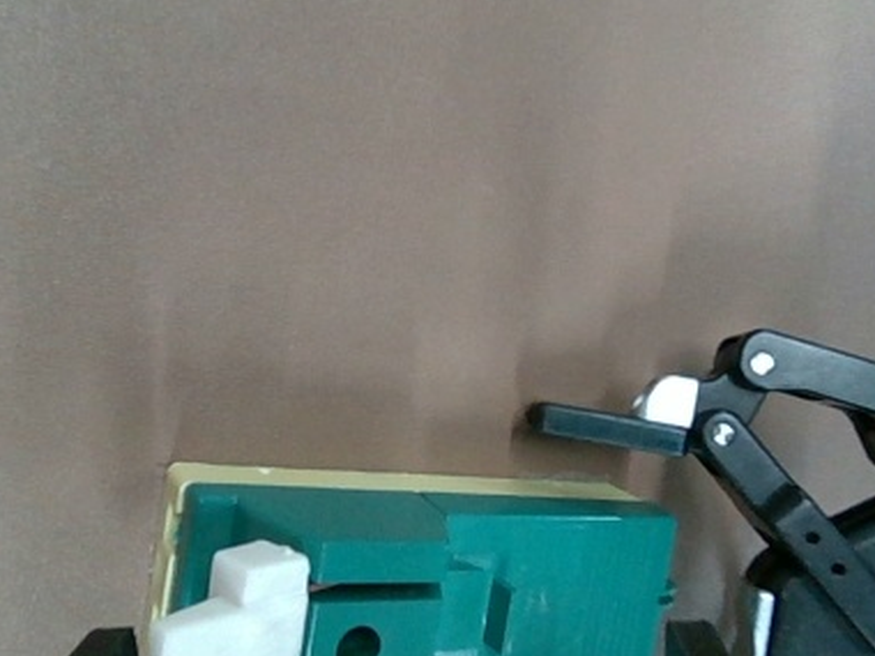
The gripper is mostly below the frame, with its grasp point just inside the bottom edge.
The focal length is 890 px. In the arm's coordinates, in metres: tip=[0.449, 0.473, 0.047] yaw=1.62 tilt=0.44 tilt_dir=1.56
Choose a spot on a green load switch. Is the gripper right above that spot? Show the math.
Green load switch: pixel (454, 588)
Going straight down, the gripper lands at: (390, 622)
Offset right in the image ≈ 0.020 m
Offset up in the image ≈ -0.004 m
Image right, in the arm's axes = (cos(yaw), sin(yaw)) = (cos(1.62), sin(1.62)) = (-0.049, 0.999)
Image up, in the arm's axes = (-sin(yaw), cos(yaw)) = (-0.999, -0.049)
Move = offset right × image right + offset up × image up = 0.020 × (-0.049, 0.999) + (-0.004) × (-0.999, -0.049) = (0.003, 0.020) m
Goal = tip + move = (0.449, 0.473) + (0.003, 0.020) = (0.452, 0.493) m
Distance to move = √(0.003² + 0.020²) = 0.02022 m
Lined up (within 0.02 m)? 0.02022 ≥ 0.02, so no
